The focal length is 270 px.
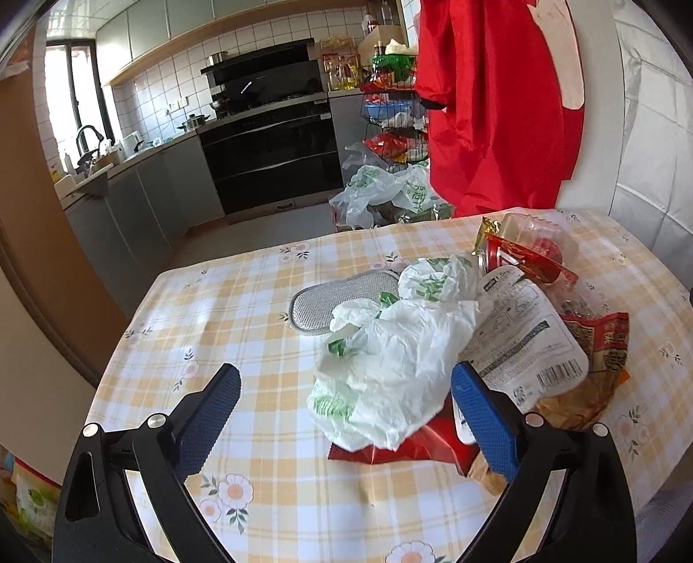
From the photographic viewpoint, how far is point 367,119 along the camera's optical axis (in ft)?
4.13

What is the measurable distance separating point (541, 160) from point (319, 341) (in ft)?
1.80

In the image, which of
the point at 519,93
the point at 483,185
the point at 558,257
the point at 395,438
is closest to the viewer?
the point at 395,438

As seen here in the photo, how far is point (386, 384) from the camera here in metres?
0.12

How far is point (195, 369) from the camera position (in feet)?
1.00

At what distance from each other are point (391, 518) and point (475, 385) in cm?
16.9

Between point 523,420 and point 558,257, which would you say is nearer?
point 523,420

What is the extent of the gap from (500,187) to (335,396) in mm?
537

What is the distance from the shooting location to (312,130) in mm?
1562

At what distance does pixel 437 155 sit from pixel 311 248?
487 mm

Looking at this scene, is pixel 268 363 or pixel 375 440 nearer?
pixel 375 440

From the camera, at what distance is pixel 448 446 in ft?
0.53

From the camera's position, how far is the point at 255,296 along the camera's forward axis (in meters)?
0.41

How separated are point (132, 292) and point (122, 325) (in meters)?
0.29

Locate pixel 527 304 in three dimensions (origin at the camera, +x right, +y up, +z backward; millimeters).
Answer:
(143, -18, -180)

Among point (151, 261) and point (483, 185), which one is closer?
point (483, 185)

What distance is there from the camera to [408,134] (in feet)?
3.77

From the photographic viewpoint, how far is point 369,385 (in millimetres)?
127

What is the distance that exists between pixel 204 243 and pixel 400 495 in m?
1.88

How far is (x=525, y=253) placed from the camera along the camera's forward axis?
0.788 feet

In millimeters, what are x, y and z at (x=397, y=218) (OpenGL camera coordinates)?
(224, 278, -1154)

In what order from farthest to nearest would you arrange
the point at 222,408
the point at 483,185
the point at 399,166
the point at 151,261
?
the point at 151,261 → the point at 399,166 → the point at 483,185 → the point at 222,408

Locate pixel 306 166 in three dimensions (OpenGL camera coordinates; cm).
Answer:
(-27.1, 78.4, -172.0)
